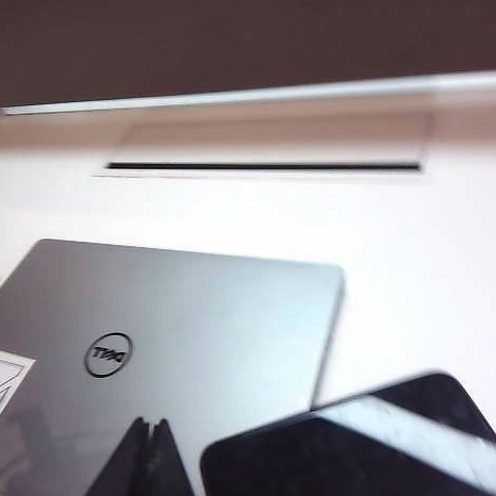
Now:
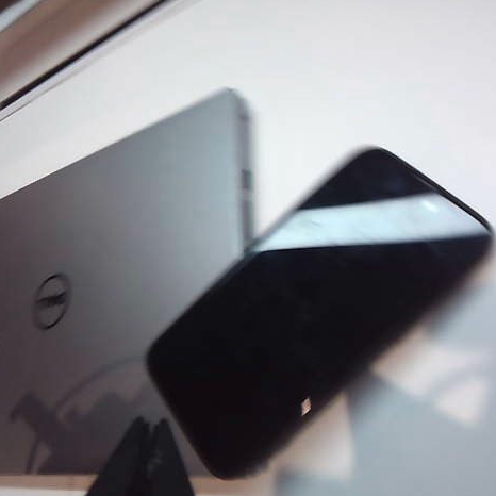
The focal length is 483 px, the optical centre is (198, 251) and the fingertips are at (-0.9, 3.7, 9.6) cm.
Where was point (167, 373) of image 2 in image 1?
[214, 476]
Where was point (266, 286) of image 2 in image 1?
[328, 445]
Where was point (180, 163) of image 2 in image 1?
[276, 301]
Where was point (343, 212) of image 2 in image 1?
[411, 415]
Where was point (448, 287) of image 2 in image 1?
out of view
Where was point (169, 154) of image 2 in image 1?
[268, 290]
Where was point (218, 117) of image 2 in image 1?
[322, 284]
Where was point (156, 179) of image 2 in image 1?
[249, 303]
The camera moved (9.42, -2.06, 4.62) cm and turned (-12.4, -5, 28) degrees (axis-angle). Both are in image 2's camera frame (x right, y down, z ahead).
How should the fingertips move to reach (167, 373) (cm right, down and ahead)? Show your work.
Same point in image 1: (214, 476)
Lens distortion: small
Corrected for the turn = (214, 476) rotated by (12.4, 5, -28) degrees = (327, 324)
Shift in x = 327 - 167 = 160 px
Pixels from centre = 327 - 198 = 129 px
Depth = (focal length × move right - pixels from centre × move ahead) / shift = (483 × 9.42 - 129 × 4.62) / 160 = (4549.86 - 595.98) / 160 = 3953.88 / 160 = 24.7 cm
Right of the camera = (x - centre x) × depth / focal length = (167 - 198) × 24.7 / 483 = -1.6 cm
Down from the camera = (y - centre y) × depth / focal length = (373 - 251) × 24.7 / 483 = 6.2 cm
From the fingertips = (right, down, depth) - fingertips = (-1.6, 6.2, 24.7) - (-0.9, 3.7, 9.6) = (-0.7, 2.5, 15.1) cm
Between the fingers? no
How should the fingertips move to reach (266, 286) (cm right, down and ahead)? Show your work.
Same point in image 1: (328, 445)
Lens distortion: small
Corrected for the turn = (328, 445) rotated by (12.4, 5, -28) degrees = (417, 249)
Shift in x = 417 - 266 = 151 px
Pixels from centre = 417 - 198 = 219 px
Depth = (focal length × move right - pixels from centre × move ahead) / shift = (483 × 9.42 - 219 × 4.62) / 151 = (4549.86 - 1011.78) / 151 = 3538.08 / 151 = 23.4 cm
Right of the camera = (x - centre x) × depth / focal length = (266 - 198) × 23.4 / 483 = 3.3 cm
Down from the camera = (y - centre y) × depth / focal length = (286 - 251) × 23.4 / 483 = 1.7 cm
From the fingertips = (right, down, depth) - fingertips = (3.3, 1.7, 23.4) - (-0.9, 3.7, 9.6) = (4.2, -2.0, 13.8) cm
Between the fingers? no
